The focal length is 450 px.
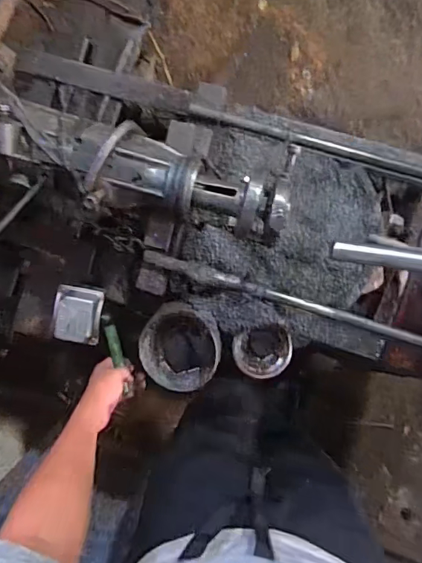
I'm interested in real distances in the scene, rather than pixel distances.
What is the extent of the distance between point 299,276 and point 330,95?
0.539m

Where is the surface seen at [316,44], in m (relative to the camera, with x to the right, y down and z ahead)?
(0.283, -0.664, 1.226)

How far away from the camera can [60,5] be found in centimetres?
122.5

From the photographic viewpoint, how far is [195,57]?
1.236m

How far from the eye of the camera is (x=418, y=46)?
48.56 inches

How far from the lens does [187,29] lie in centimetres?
122.2

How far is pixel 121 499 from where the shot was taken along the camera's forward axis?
3.722 feet

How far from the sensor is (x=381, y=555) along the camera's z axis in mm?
1324

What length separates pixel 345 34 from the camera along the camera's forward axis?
1218 millimetres

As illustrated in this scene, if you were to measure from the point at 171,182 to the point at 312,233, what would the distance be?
0.609 m

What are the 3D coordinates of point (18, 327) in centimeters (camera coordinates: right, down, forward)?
(-50.8, 11.0, 114.8)

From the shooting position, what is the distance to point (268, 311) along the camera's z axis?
622mm

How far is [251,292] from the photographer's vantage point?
60.2 cm

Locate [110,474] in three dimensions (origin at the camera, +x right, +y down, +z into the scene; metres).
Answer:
(-0.267, 0.484, 1.172)
